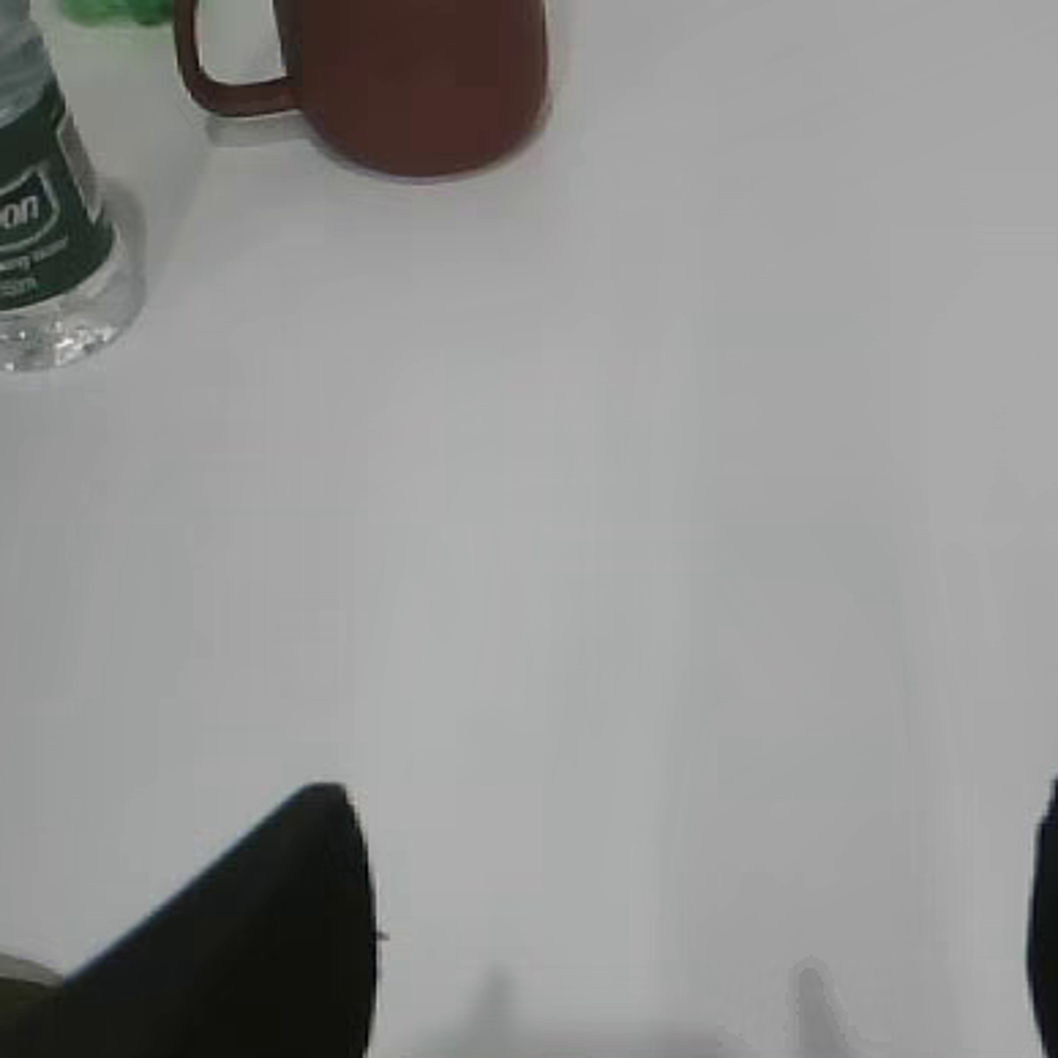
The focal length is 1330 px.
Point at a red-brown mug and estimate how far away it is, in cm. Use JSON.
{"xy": [418, 88], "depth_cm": 40.8}
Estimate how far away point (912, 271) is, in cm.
41.4
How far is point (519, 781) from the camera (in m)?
0.312
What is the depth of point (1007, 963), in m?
0.289
